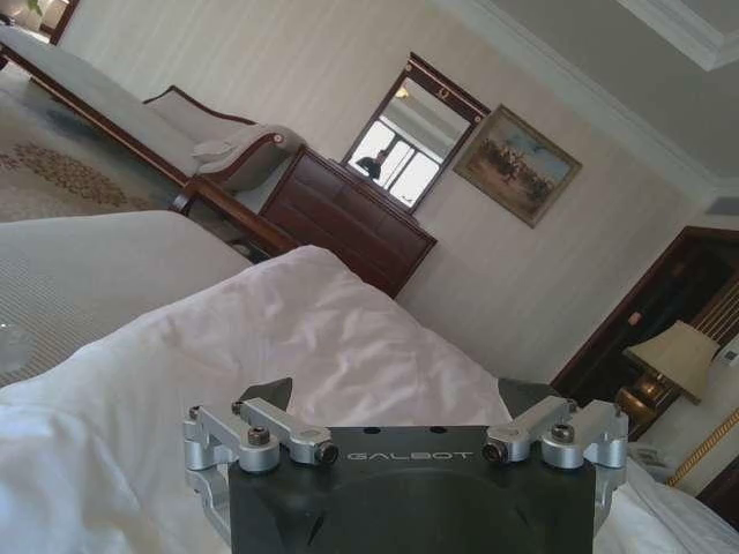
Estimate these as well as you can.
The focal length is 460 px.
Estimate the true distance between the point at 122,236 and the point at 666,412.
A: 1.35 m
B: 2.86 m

B

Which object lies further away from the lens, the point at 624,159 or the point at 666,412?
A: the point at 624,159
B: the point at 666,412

A

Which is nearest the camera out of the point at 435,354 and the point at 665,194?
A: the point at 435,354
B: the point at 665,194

A

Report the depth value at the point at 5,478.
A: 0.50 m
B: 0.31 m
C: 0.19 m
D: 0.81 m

B

